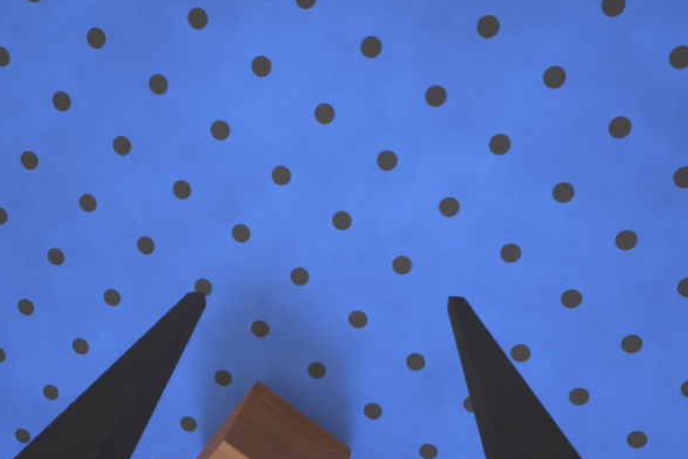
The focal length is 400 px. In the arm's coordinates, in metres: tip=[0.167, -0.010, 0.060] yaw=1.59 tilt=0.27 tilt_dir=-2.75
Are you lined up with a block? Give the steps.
Block: pixel (271, 438)
Where the gripper would land: (346, 254)
Gap right in the picture ~ -0.028 m
Gap up in the picture ~ -0.075 m
Picture right, in the arm's axes = (cos(yaw), sin(yaw)) = (cos(1.59), sin(1.59)) = (-0.019, 1.000)
Picture up, in the arm's axes = (-sin(yaw), cos(yaw)) = (-1.000, -0.019)
Move = gap right * picture right + gap up * picture up = -0.028 * (-0.019, 1.000) + (-0.075) * (-1.000, -0.019) = (0.076, -0.027) m
New position = tip + move = (0.167, -0.010) + (0.076, -0.027) = (0.243, -0.037) m
Length of the move = sqrt(0.076**2 + (-0.027)**2) = 0.081 m
Lined up (within 0.02 m)? 0.081 >= 0.02, so no
